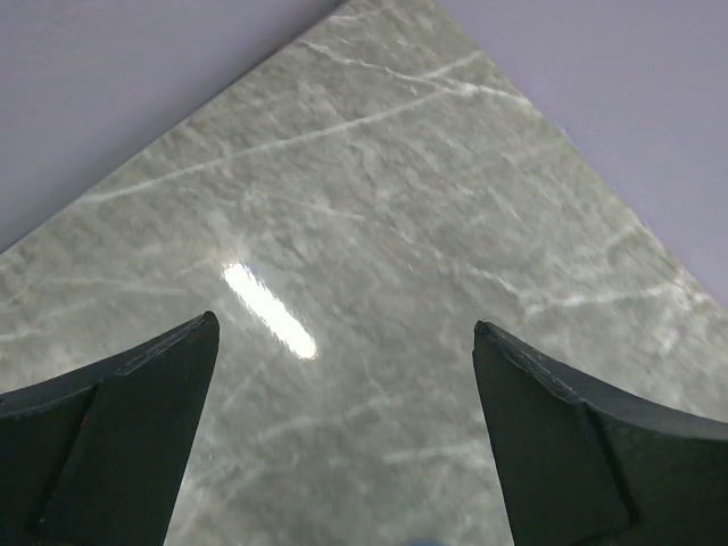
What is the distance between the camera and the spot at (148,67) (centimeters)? 31.7 cm
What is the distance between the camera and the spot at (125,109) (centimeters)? 33.2 cm
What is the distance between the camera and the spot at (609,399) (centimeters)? 8.2 cm
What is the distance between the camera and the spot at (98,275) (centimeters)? 33.1 cm
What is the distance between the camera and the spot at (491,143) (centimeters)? 41.9 cm
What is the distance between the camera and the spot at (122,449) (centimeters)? 9.2 cm
